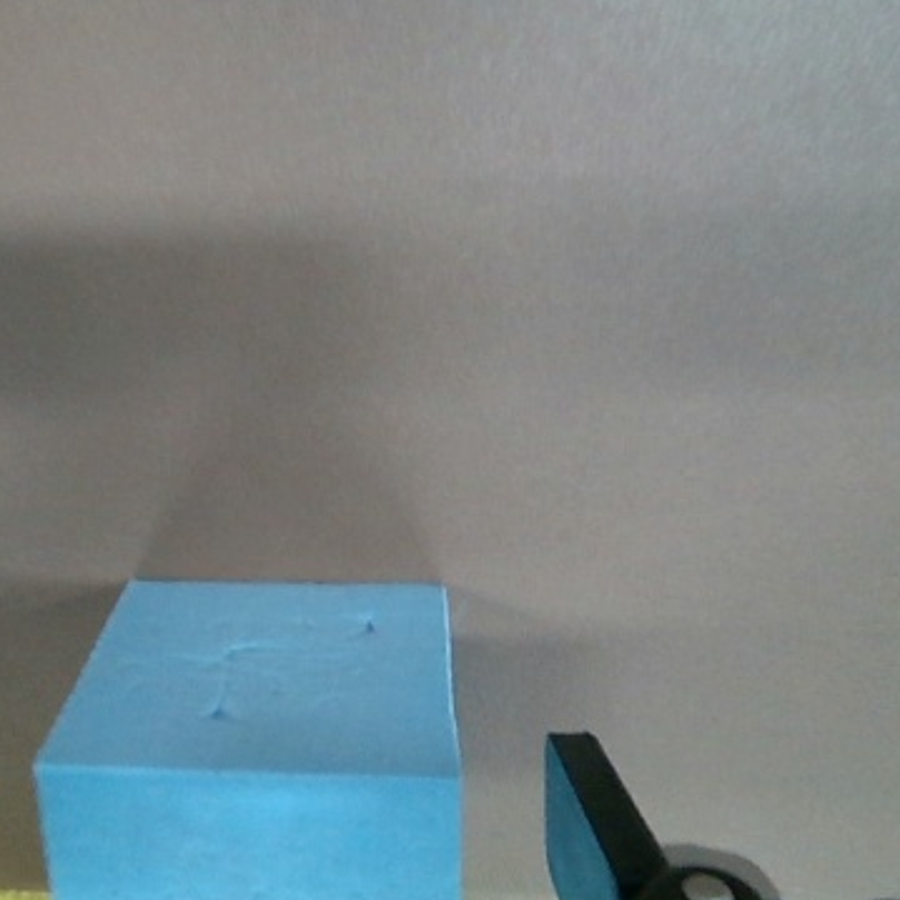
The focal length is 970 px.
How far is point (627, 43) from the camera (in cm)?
15.9
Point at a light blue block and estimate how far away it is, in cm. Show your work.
Location: (249, 770)
Opposite edges: (41, 789), (460, 789)
Apparent size = 460 - 41 = 419 px
Actual size ≈ 5.7 cm
Distance from the camera = focal length * actual size / apparent size = 970 * 5.7 / 419 = 13.2 cm
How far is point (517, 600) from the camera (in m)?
0.185
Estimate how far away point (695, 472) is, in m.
0.176
